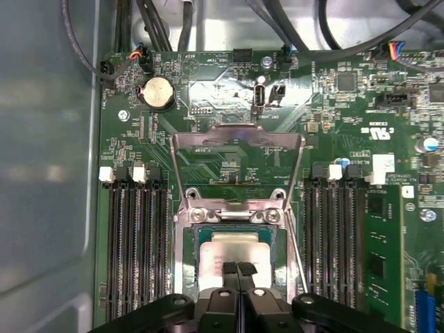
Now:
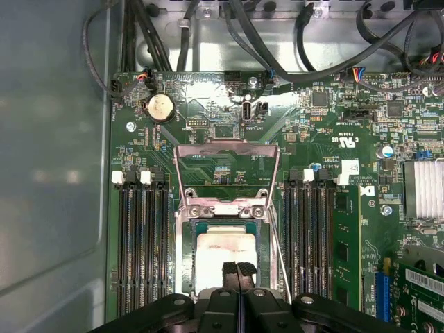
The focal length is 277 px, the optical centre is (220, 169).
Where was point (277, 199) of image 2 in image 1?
[295, 201]
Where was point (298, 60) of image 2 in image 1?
[320, 38]
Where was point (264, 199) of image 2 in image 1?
[281, 201]
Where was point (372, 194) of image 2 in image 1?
[411, 196]
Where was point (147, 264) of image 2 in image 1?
[141, 277]
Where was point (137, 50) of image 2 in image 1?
[132, 29]
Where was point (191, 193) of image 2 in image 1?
[193, 194]
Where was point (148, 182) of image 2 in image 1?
[142, 180]
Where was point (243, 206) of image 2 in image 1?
[256, 209]
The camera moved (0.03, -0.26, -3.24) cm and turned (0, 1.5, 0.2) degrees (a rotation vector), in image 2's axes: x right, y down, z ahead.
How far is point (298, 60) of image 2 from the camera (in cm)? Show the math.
Match in image 1: (320, 38)
Lens distortion: small
With the camera's turn undone = (320, 38) rotated by (0, -1.5, -0.2) degrees = (311, 39)
Disparity in y = 39 - 60 = -21 px
Pixels from centre = 39 - 169 = -130 px
Depth = (focal length * move down - pixels from centre * move ahead) / disparity = (277 * (-0.26) - (-130) * (-3.24)) / (-21) = (-72.02 - 421.2) / (-21) = -493.22 / (-21) = 23.5 cm
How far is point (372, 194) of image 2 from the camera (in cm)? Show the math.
Match in image 1: (411, 196)
Lens distortion: small
With the camera's turn undone = (411, 196) rotated by (0, -1.5, -0.2) degrees = (401, 195)
Disparity in x = 401 - 372 = 29 px
Pixels from centre = 401 - 220 = 181 px
Depth = (focal length * move right - pixels from centre * move ahead) / disparity = (277 * 0.03 - 181 * (-3.24)) / 29 = (8.31 - (-586.44)) / 29 = 594.75 / 29 = 20.5 cm
